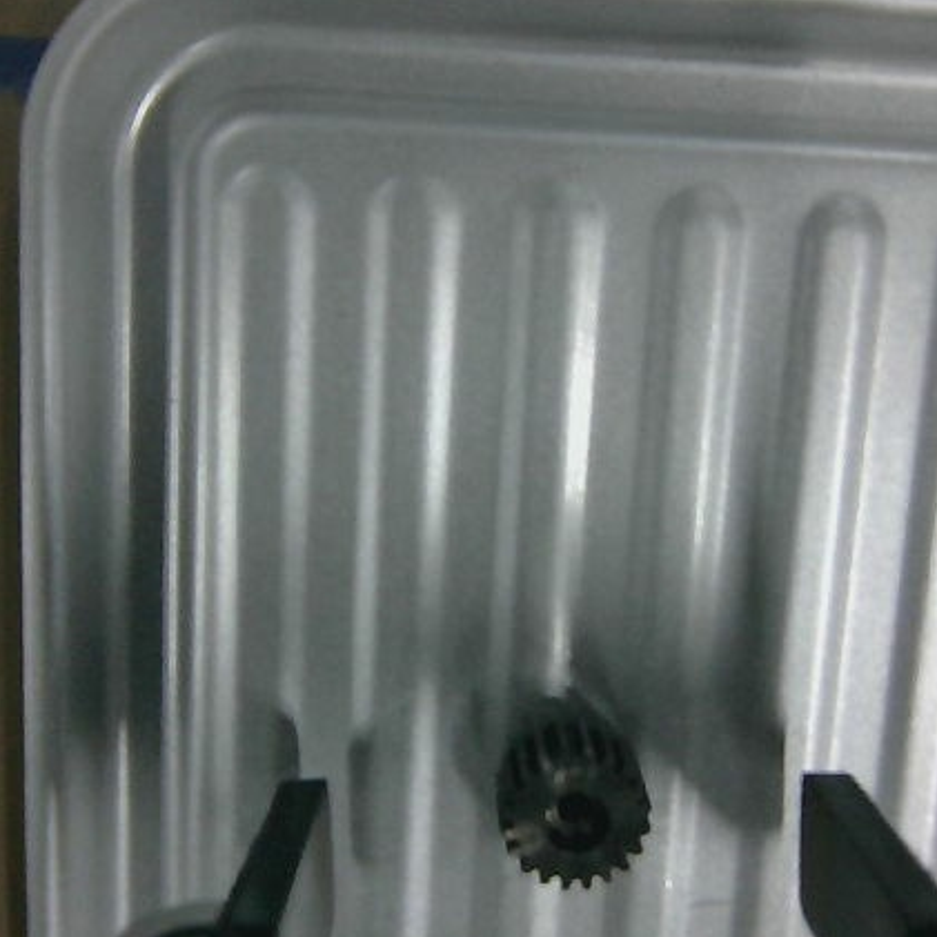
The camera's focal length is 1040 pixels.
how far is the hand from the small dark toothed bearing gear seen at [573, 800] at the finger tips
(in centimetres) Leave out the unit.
1.4
